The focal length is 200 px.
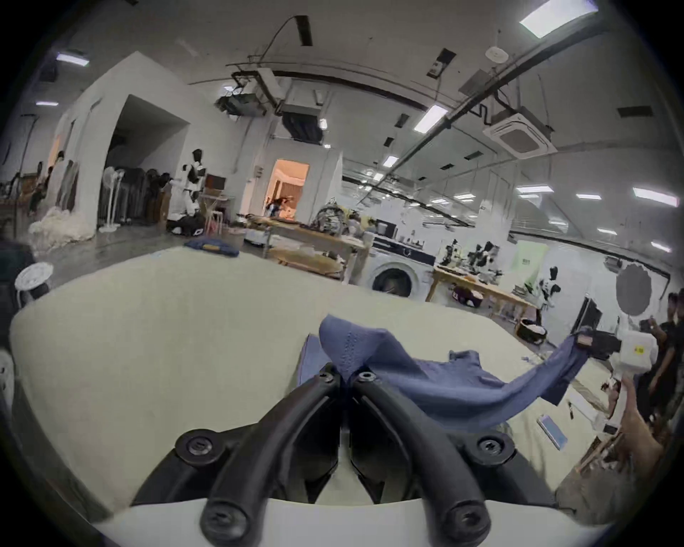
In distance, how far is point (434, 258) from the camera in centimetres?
163.2

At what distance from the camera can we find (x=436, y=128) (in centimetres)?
346.2

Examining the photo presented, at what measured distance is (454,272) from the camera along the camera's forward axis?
71.14 inches

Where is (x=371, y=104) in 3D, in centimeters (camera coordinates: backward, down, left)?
(-538.7, -586.7, -101.6)

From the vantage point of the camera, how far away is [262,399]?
290 millimetres

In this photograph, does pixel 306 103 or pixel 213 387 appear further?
pixel 306 103

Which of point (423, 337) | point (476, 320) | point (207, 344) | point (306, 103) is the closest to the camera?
point (207, 344)

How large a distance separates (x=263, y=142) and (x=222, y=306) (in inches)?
253.86

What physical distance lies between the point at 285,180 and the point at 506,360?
6.95 m

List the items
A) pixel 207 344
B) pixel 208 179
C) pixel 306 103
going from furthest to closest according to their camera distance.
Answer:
pixel 306 103 → pixel 208 179 → pixel 207 344

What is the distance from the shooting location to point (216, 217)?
3.73 meters

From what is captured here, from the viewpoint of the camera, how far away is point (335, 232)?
5.688 ft

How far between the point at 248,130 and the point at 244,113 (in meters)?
0.58

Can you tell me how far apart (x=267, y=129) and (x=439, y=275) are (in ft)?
20.67

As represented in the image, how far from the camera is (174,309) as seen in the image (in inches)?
15.56

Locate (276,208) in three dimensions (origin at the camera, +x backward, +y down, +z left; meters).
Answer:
(-3.482, -1.200, 1.213)

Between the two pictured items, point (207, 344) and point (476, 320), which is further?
point (476, 320)

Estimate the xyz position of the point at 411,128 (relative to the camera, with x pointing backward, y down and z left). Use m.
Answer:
(-6.160, -5.583, -2.629)

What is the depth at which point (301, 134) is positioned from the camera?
502.8cm

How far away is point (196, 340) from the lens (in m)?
0.34

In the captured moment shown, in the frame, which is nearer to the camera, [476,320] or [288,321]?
[288,321]

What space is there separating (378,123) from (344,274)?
769.7cm

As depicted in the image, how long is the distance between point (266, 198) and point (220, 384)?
21.804ft
